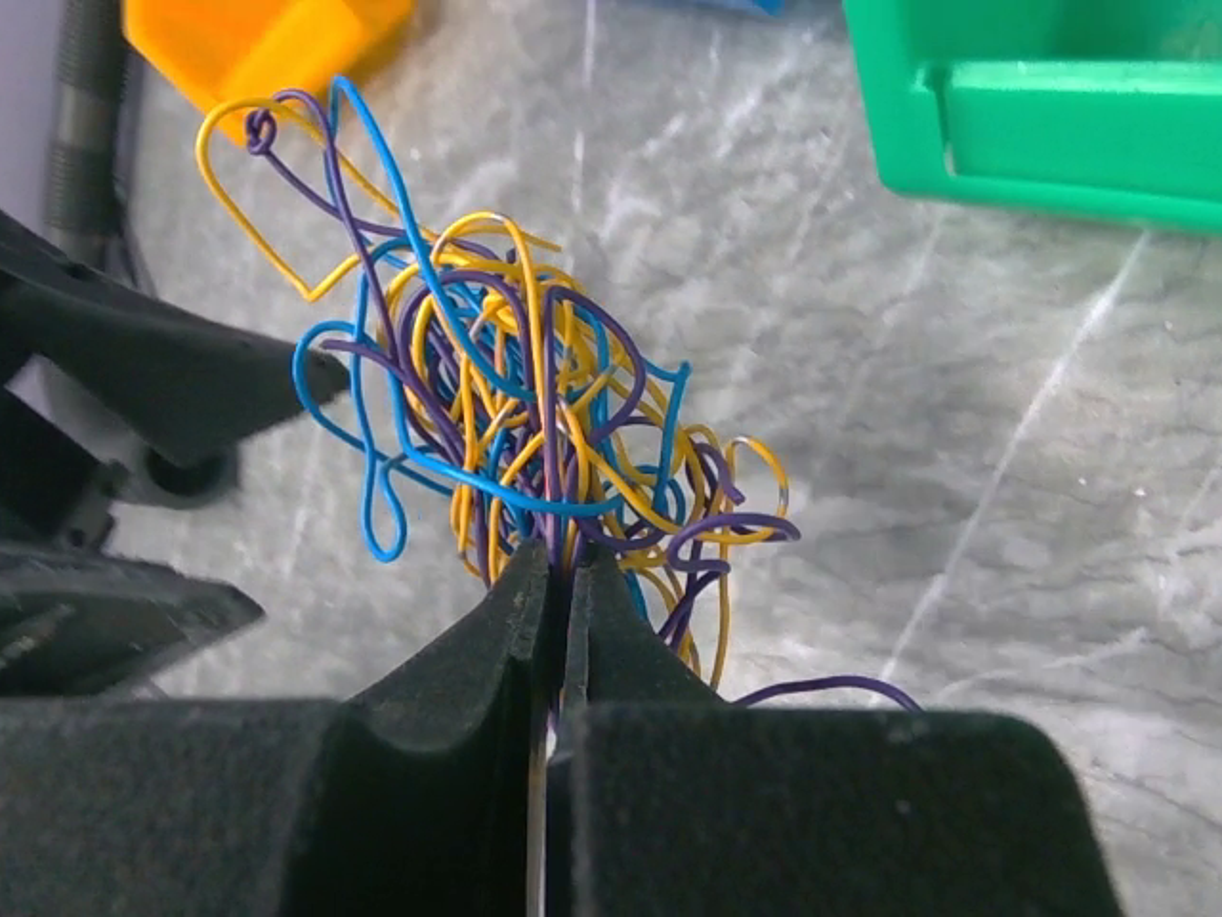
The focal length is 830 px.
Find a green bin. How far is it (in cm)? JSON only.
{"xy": [1173, 113], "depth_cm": 12.3}
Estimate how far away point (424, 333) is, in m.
0.16
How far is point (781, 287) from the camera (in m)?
0.22
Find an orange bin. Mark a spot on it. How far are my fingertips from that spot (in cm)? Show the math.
Where the fingertips would meet: at (569, 559), depth ≈ 14.9 cm
Orange bin: at (291, 58), depth ≈ 34.2 cm
Forward = object depth - fingertip depth = 34.2 - 14.9 = 19.3 cm
Right of the fingertips ≈ -12.3 cm
Down from the fingertips ≈ -18.4 cm
Distance = sqrt(forward^2 + right^2 + down^2) = sqrt(19.3^2 + (-12.3)^2 + (-18.4)^2) = 29.4 cm
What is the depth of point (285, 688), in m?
0.43
